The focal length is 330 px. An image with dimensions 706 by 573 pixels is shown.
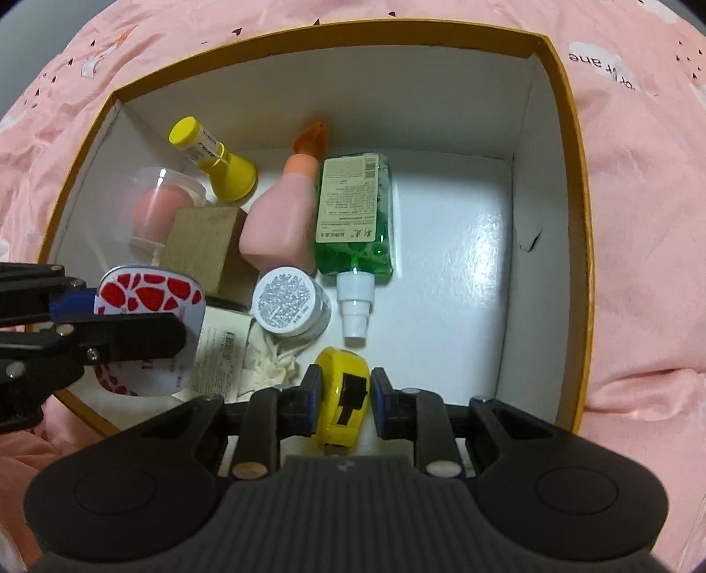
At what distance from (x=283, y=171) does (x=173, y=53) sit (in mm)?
240

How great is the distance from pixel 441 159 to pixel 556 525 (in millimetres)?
221

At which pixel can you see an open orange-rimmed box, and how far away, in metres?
[569, 146], 0.093 metres

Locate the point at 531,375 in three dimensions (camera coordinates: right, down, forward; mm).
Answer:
(76, 33, 121)

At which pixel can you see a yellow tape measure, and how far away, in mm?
[342,392], 134 mm

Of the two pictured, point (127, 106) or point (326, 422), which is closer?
point (326, 422)

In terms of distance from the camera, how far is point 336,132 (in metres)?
0.21

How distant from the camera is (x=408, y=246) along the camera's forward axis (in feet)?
0.67

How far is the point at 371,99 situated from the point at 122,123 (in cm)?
19.8

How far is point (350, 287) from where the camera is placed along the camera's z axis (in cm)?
19.1

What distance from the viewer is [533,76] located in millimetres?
120

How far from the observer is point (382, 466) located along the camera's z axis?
55 millimetres

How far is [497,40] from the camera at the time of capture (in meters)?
0.11

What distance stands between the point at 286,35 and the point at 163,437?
0.607ft

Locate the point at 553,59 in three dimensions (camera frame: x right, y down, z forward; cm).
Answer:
(8.7, -10.2, 9.3)

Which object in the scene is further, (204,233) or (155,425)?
(204,233)

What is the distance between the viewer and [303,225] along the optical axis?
7.46 inches

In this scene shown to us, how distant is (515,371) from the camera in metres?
0.15

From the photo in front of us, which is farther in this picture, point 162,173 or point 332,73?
point 162,173

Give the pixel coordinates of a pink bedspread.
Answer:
(640,221)
